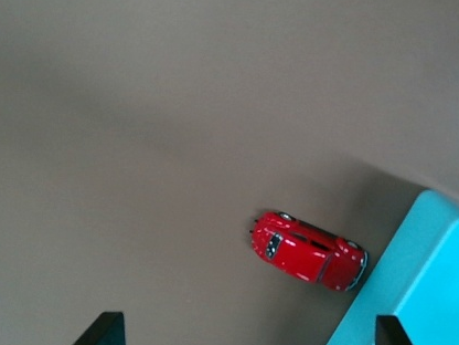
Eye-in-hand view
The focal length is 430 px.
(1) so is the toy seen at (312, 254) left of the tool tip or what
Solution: No
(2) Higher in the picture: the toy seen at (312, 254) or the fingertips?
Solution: The toy seen at (312, 254)
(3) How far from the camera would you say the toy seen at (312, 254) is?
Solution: 0.359m
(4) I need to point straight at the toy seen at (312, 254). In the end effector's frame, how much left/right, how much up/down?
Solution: 0.039m right / 0.035m down
